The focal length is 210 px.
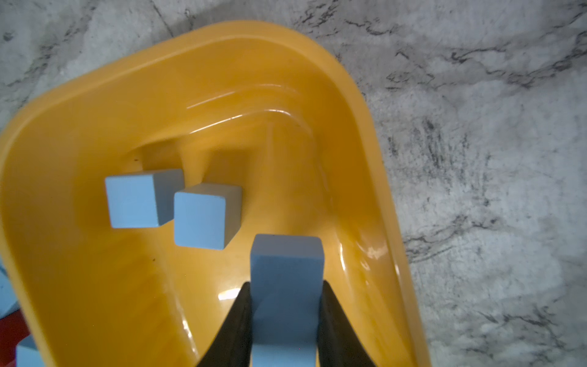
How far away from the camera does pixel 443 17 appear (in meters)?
0.125

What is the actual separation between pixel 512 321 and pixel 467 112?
138mm

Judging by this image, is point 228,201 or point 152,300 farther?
point 152,300

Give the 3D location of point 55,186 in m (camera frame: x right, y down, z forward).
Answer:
(-0.116, 0.004, 0.103)

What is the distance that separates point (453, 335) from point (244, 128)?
7.93 inches

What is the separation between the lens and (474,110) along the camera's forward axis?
5.08 inches

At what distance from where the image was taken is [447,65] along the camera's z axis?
5.02 inches

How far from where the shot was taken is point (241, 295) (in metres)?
0.084

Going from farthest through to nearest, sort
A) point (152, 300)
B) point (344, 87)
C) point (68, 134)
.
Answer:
point (152, 300)
point (68, 134)
point (344, 87)

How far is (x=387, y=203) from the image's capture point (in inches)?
2.93

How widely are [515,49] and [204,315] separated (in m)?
0.264

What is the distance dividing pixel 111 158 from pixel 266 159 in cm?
9.5

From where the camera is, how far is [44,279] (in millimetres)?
96

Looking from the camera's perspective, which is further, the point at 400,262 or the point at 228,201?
the point at 228,201

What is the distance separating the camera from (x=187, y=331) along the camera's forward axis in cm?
15.6

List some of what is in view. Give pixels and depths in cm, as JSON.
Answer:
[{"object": "blue bar", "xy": [285, 270], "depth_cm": 7.9}, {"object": "yellow tray", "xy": [95, 127], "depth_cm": 10.2}]

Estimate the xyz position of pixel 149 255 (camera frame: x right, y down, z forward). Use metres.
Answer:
(-0.098, 0.052, 0.148)

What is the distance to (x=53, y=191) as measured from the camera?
102mm
